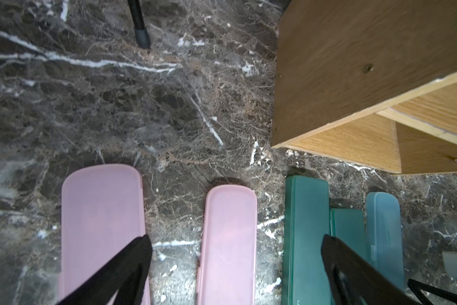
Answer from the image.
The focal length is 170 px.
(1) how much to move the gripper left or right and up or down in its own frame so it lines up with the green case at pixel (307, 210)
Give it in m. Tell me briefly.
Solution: Go 0.105 m to the right and 0.112 m down.
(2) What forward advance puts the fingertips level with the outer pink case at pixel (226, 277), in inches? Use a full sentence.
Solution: Depth-wise, along the approach, the outer pink case at pixel (226, 277) lies in front of the fingers by 2.4 in.
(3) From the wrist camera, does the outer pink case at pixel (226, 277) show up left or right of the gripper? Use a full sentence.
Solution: To reach the outer pink case at pixel (226, 277), the hand has to go left.
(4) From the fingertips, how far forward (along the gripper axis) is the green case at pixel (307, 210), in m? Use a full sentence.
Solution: The forward offset of the green case at pixel (307, 210) from the gripper's fingertips along the gripper's pointing direction is 0.133 m.
